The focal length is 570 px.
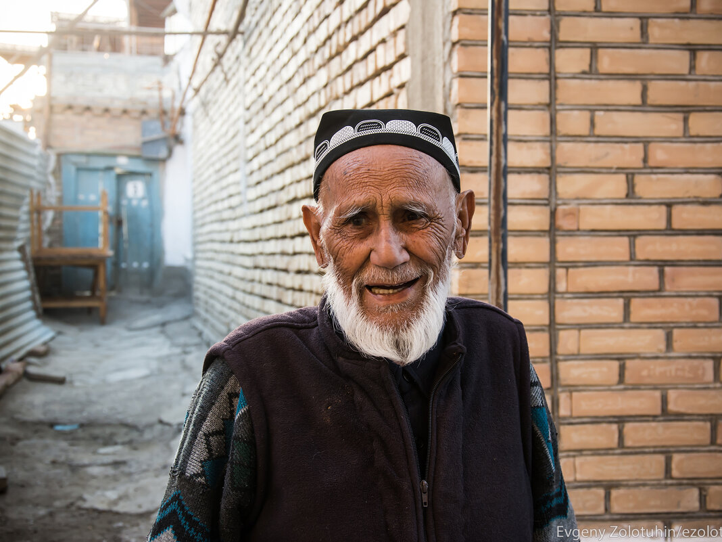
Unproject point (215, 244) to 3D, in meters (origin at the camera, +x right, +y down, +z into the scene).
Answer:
(-2.00, -0.36, 7.88)

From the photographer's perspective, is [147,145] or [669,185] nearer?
[669,185]

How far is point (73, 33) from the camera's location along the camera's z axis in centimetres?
564

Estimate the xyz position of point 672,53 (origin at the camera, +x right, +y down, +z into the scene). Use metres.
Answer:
(1.28, -0.90, 2.35)

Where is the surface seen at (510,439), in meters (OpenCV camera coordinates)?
(0.35, 0.39, 1.32)

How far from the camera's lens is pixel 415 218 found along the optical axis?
1341 mm

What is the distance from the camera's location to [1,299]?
268 inches

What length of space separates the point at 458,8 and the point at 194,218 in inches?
345

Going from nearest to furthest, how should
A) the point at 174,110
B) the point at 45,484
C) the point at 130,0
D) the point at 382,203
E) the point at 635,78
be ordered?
the point at 382,203 → the point at 635,78 → the point at 45,484 → the point at 174,110 → the point at 130,0

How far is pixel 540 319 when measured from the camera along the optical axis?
7.71 ft

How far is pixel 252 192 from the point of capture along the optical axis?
5487mm

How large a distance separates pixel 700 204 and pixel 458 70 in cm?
115

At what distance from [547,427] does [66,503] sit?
3260 mm

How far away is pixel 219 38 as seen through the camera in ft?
23.6

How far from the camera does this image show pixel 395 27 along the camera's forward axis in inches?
101

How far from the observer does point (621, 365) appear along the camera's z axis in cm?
235

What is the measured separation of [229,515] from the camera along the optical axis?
47.1 inches

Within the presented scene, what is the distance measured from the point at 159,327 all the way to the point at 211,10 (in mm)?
6040

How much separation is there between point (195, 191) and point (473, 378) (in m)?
9.27

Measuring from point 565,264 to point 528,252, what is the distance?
0.17 meters

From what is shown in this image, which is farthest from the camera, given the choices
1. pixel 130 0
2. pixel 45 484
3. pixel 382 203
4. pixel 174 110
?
pixel 130 0

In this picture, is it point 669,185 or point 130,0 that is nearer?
point 669,185

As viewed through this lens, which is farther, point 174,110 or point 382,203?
point 174,110
